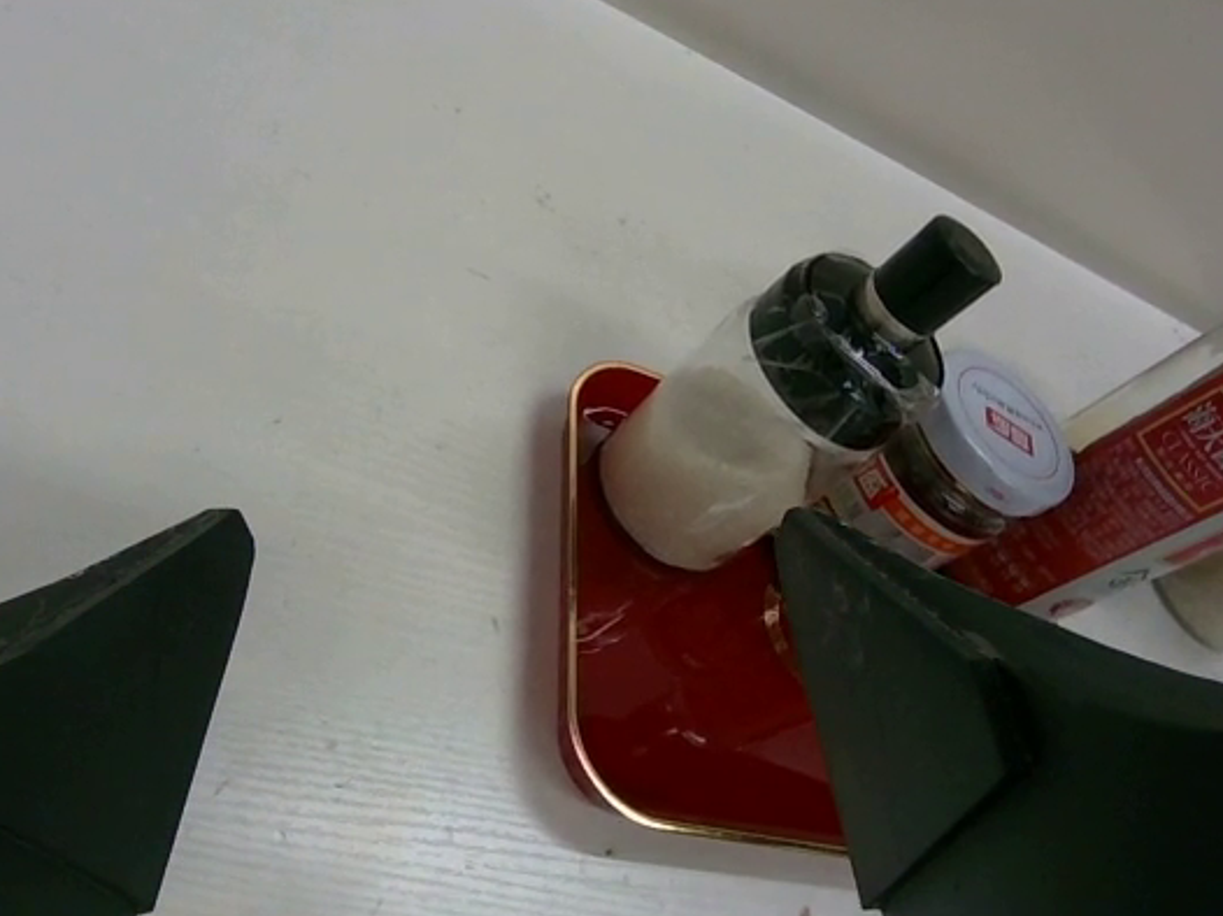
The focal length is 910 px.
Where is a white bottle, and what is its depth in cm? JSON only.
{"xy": [731, 452], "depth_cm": 28.0}
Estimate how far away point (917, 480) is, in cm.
29.9
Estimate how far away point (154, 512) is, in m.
0.251
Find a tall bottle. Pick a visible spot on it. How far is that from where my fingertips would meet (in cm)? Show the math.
Where the fingertips would meet: pixel (509, 530), depth ~ 14.9 cm
Tall bottle: pixel (1184, 482), depth ~ 29.0 cm
Forward = object depth - fingertip depth = 29.0 - 14.9 = 14.1 cm
Right of the fingertips ~ 21.4 cm
Down from the fingertips ~ 0.1 cm
Total distance = sqrt(forward**2 + right**2 + down**2) = sqrt(14.1**2 + 21.4**2 + 0.1**2) = 25.6 cm
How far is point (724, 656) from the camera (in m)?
0.315
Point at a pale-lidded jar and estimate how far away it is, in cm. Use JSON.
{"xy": [987, 452], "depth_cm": 28.6}
